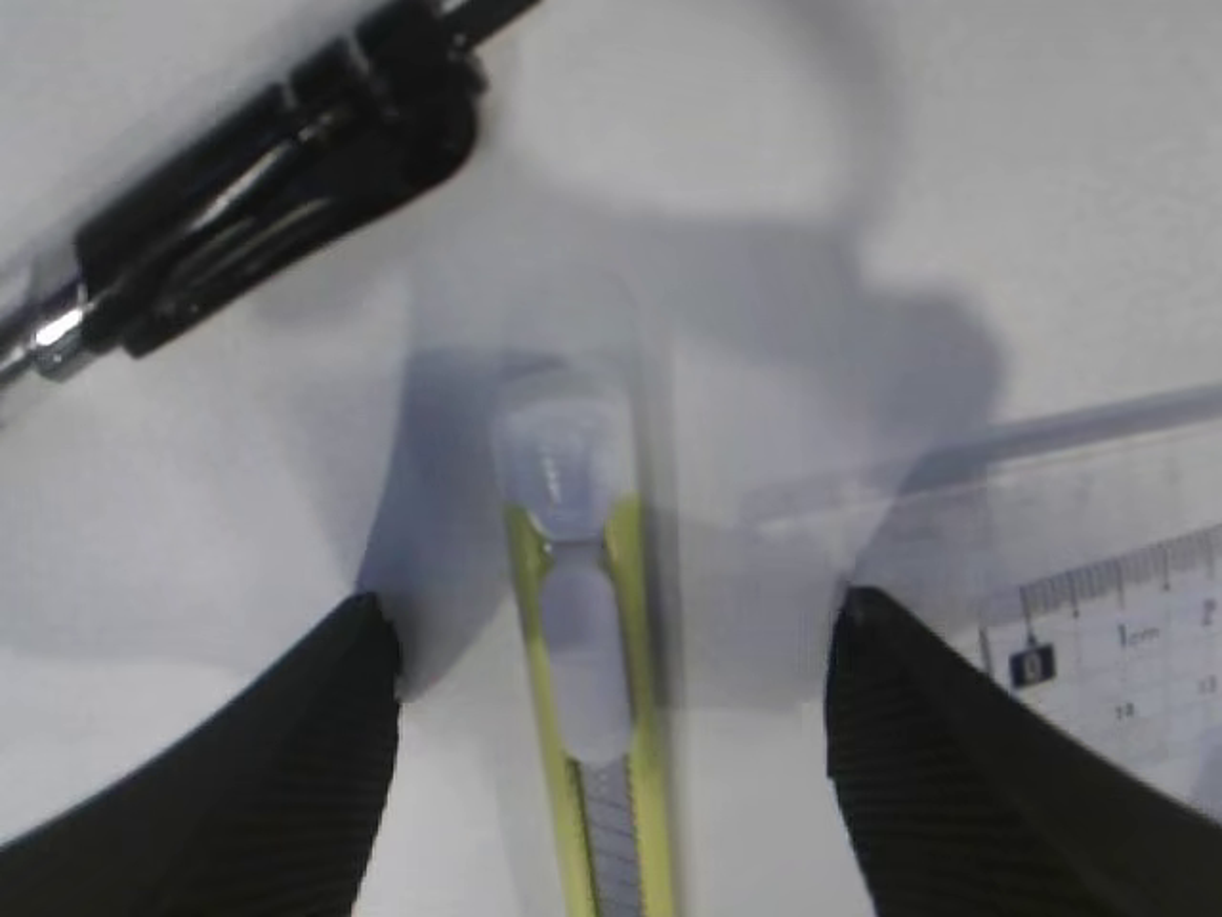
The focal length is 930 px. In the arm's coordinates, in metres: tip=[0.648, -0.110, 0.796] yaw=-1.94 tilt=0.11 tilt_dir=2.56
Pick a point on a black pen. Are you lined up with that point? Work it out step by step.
Black pen: pixel (371, 123)
Going straight down, the gripper lands at: (605, 619)
Error right in the image ≈ -0.021 m
Error up in the image ≈ 0.064 m
Image right, in the arm's axes = (cos(yaw), sin(yaw)) = (cos(-1.94), sin(-1.94)) = (-0.361, -0.933)
Image up, in the arm's axes = (-sin(yaw), cos(yaw)) = (0.933, -0.361)
Move = error right × image right + error up × image up = -0.021 × (-0.361, -0.933) + 0.064 × (0.933, -0.361) = (0.067, -0.004) m
Goal = tip + move = (0.648, -0.110) + (0.067, -0.004) = (0.715, -0.114) m
Distance to move = √(0.067² + (-0.004)²) = 0.067 m
Lined up (within 0.02 m)? 0.067 ≥ 0.02, so no
